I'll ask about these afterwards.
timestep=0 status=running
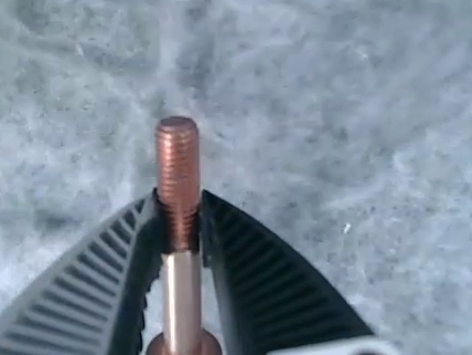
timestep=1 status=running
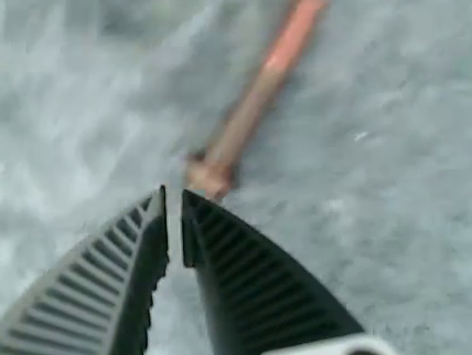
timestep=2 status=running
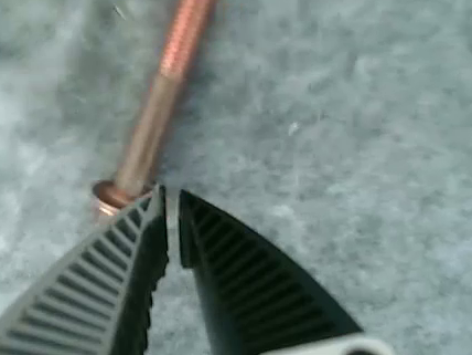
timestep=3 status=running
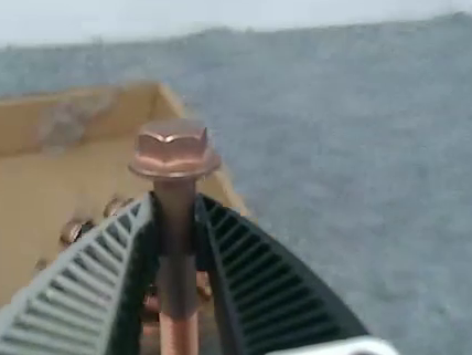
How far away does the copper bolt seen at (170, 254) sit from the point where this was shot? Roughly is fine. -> 13 centimeters.
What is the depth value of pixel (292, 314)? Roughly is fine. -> 9 centimeters.
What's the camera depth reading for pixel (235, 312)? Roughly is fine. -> 9 centimeters.
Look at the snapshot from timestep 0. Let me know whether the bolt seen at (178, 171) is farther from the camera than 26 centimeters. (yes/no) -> No.
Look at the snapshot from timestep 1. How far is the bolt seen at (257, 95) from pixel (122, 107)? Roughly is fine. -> 4 centimeters.
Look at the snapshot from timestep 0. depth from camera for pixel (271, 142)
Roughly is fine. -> 14 centimeters.
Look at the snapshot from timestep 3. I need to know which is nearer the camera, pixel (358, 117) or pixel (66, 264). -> Pixel (66, 264).
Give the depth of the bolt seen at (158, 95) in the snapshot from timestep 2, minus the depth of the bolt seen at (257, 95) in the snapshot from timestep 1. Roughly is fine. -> -3 centimeters.
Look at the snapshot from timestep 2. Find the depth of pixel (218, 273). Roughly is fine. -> 10 centimeters.
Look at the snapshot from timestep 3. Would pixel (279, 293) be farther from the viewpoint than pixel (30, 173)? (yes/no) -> No.
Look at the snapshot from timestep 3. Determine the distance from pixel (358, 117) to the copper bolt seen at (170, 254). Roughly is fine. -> 36 centimeters.
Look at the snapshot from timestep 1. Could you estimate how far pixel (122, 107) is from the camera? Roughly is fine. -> 16 centimeters.
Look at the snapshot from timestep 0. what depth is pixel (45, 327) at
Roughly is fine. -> 9 centimeters.
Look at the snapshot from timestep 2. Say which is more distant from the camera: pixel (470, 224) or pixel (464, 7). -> Pixel (470, 224).
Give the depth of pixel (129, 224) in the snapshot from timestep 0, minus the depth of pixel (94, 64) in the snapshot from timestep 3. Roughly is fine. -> -31 centimeters.
